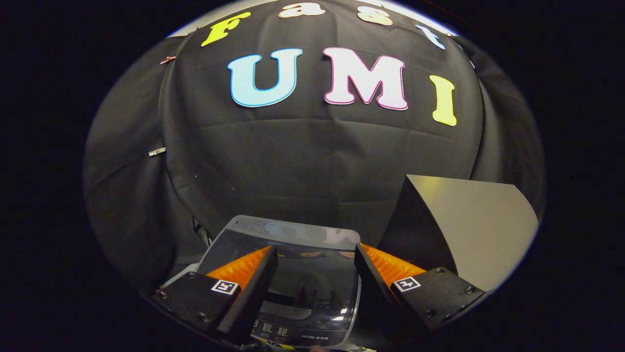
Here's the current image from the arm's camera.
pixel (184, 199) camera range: 68.2 cm.
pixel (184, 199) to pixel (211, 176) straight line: 28.8 cm.
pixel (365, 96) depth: 49.3 cm.
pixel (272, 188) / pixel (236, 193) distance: 19.1 cm.
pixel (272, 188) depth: 67.2 cm.
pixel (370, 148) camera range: 58.5 cm.
